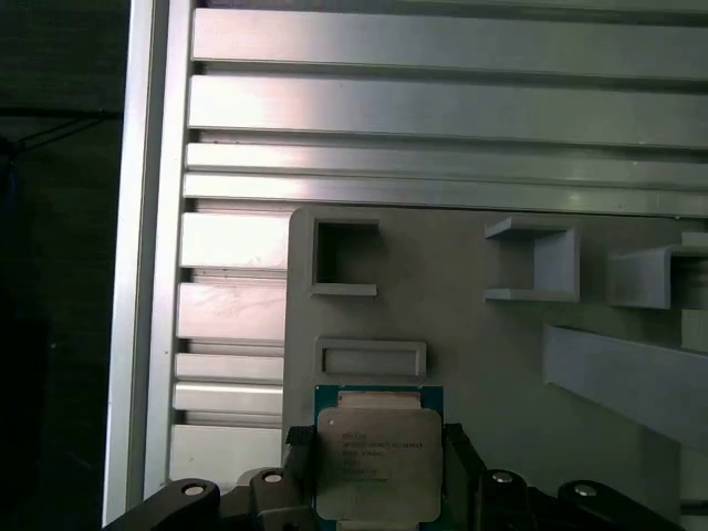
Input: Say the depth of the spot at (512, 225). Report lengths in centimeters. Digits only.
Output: 20.3
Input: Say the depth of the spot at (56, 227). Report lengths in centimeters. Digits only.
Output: 111.5
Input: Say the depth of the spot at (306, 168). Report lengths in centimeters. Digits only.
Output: 25.1
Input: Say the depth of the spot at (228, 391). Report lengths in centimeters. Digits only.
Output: 24.6
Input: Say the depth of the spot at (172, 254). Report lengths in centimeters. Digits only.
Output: 24.9
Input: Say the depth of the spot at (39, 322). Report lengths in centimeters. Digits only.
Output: 108.9
